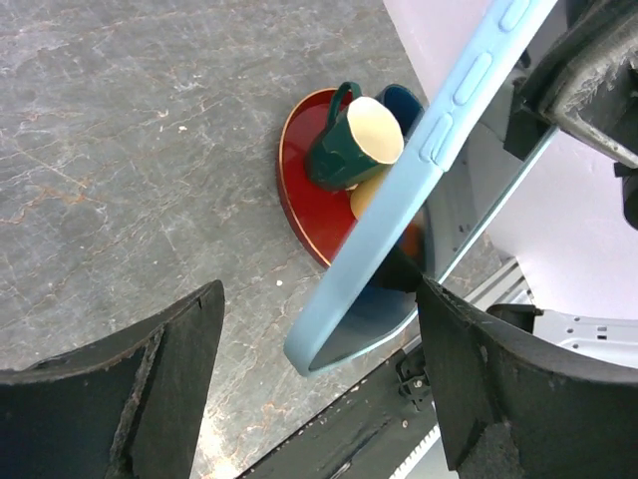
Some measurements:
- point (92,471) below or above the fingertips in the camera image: Below
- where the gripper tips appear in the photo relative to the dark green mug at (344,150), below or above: Below
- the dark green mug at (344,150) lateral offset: Right by 2.4 cm
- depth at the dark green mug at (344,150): 43.6 cm
